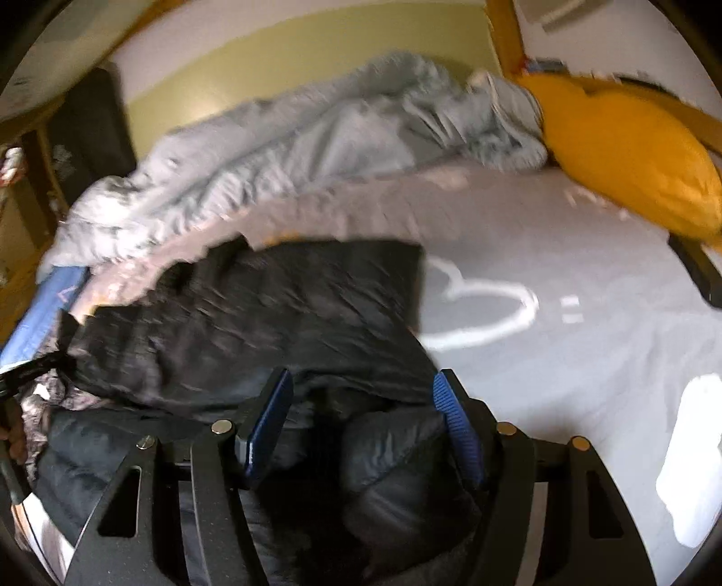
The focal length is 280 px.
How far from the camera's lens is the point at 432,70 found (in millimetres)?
606

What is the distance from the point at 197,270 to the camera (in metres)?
0.328

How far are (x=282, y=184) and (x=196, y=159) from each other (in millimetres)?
240

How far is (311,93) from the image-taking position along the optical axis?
522 millimetres

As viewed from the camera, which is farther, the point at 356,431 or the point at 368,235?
the point at 368,235

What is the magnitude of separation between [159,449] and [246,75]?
1.057 metres

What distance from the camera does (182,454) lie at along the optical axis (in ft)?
0.210

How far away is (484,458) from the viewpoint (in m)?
0.062

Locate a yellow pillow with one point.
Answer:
(632, 158)

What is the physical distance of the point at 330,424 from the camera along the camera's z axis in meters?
0.141

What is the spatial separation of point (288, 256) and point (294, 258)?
1.2cm

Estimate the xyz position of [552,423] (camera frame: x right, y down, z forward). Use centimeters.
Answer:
(11.8, 7.6, 12.7)

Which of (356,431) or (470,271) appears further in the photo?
(470,271)

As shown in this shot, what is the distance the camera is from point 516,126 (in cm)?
46.0

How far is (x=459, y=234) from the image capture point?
1.021 feet

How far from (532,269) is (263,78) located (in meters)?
0.977

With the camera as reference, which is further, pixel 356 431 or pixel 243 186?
pixel 243 186

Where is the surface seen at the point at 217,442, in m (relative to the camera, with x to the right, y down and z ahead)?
(-0.041, 0.042, 0.065)

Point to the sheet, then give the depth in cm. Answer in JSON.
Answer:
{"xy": [564, 361], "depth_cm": 15.5}
